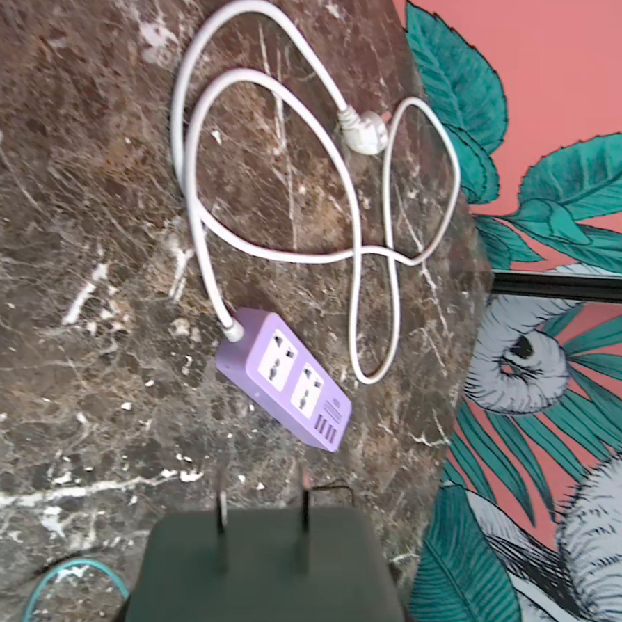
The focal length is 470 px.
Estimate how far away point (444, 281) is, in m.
0.66
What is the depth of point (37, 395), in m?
0.24
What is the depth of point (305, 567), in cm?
7.4
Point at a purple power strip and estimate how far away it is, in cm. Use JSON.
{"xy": [268, 362], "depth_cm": 33.8}
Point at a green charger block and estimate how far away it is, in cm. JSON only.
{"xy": [263, 611], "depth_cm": 6.7}
